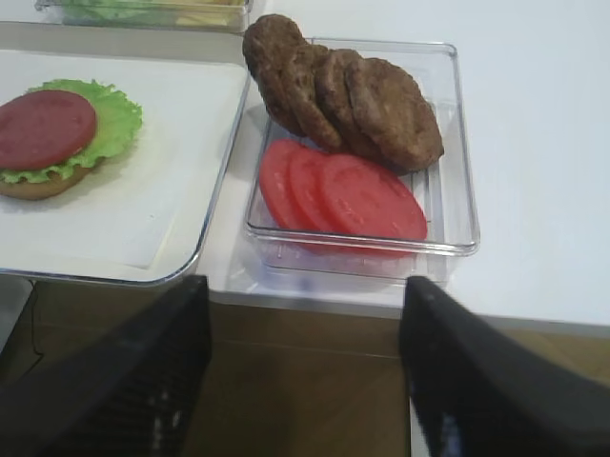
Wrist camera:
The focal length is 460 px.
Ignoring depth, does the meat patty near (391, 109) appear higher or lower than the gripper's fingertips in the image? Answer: higher
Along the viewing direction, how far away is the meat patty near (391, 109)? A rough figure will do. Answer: 13 in
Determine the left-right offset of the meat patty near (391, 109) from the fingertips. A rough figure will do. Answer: 2 in right
